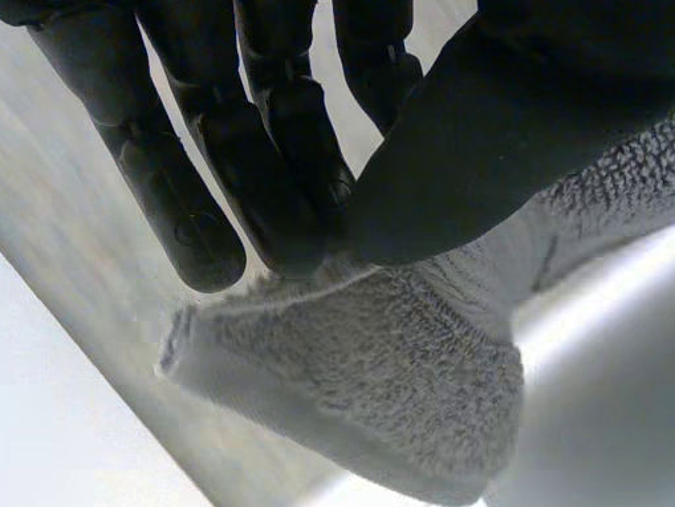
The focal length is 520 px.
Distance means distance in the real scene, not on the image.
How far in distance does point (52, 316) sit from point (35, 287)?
0.038 m

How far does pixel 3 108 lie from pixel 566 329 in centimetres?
66.3

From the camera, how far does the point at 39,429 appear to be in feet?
1.494

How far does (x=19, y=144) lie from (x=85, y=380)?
27.2cm

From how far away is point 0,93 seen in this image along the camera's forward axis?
0.586m

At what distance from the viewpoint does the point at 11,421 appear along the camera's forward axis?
43.5 cm

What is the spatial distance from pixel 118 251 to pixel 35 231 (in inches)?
3.73

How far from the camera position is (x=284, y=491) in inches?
23.79

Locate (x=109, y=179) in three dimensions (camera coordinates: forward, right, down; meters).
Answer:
(0.591, -0.254, -0.082)

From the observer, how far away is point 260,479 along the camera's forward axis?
1.980 feet

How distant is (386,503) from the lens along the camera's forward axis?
0.493m

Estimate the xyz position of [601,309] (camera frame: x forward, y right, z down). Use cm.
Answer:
(54.1, 28.0, 6.0)

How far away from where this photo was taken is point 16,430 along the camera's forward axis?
43.4cm

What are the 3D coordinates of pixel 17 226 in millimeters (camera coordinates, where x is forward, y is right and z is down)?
(590, -357, -30)

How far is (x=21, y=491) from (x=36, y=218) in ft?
1.016

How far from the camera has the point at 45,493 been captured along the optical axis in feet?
1.356

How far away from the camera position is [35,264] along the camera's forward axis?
0.591m

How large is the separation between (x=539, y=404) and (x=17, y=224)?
1.916 ft
